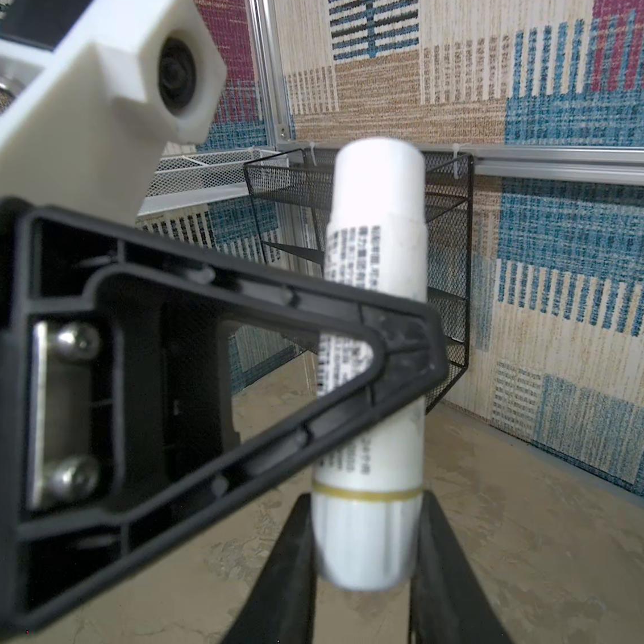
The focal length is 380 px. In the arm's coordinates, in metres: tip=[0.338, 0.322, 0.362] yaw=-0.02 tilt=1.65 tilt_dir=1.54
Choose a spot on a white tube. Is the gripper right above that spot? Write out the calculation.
White tube: pixel (374, 247)
Going straight down, the gripper lands at: (361, 520)
Offset right in the image: about 0.006 m
Offset up in the image: about 0.013 m
Image right, in the arm's axes = (cos(yaw), sin(yaw)) = (cos(-0.02), sin(-0.02)) = (1.000, -0.020)
Image up, in the arm's axes = (-sin(yaw), cos(yaw)) = (0.020, 1.000)
Move = offset right * image right + offset up * image up = 0.006 * (1.000, -0.020) + 0.013 * (0.020, 1.000) = (0.006, 0.013) m
New position = tip + move = (0.338, 0.322) + (0.006, 0.013) = (0.344, 0.335) m
Length of the move = sqrt(0.006^2 + 0.013^2) = 0.014 m
Lined up (within 0.02 m)? 0.014 < 0.02, so yes
